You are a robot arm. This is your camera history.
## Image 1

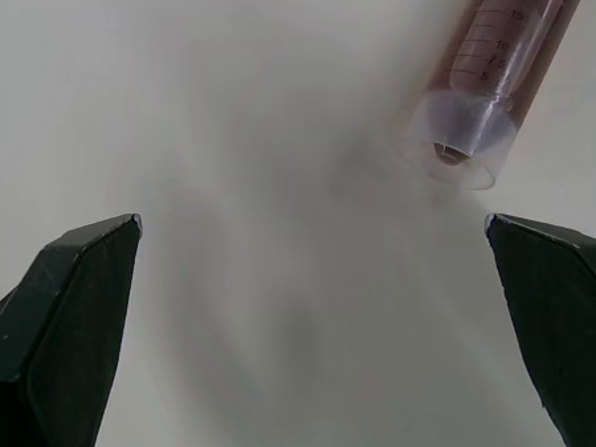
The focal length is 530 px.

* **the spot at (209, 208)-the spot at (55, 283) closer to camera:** The spot at (55, 283)
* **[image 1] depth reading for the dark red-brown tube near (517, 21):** 13.7 centimetres
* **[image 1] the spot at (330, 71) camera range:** 16.9 centimetres
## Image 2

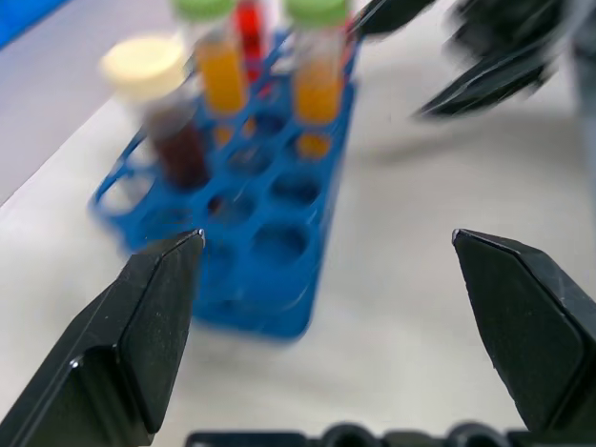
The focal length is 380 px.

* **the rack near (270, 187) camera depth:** 21.1 centimetres
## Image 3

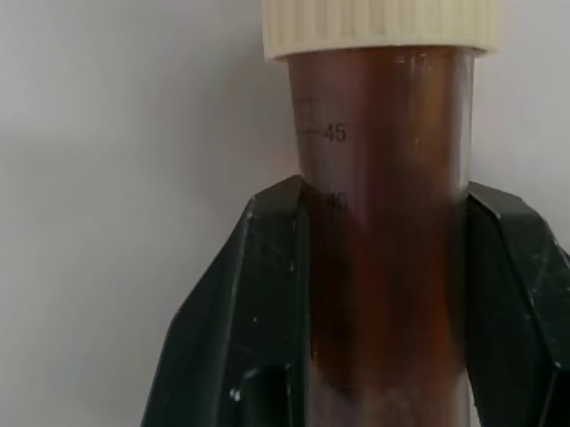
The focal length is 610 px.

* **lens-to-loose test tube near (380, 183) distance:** 7.8 centimetres
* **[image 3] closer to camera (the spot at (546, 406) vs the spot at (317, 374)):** The spot at (546, 406)
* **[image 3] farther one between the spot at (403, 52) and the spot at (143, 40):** The spot at (143, 40)
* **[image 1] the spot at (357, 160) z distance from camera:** 15.9 centimetres
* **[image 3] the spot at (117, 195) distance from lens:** 11.2 centimetres
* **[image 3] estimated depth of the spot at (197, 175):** 10.9 centimetres
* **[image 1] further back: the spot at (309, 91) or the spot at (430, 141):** The spot at (309, 91)
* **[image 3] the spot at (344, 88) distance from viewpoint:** 7.7 centimetres
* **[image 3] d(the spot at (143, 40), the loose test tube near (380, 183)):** 5.4 centimetres
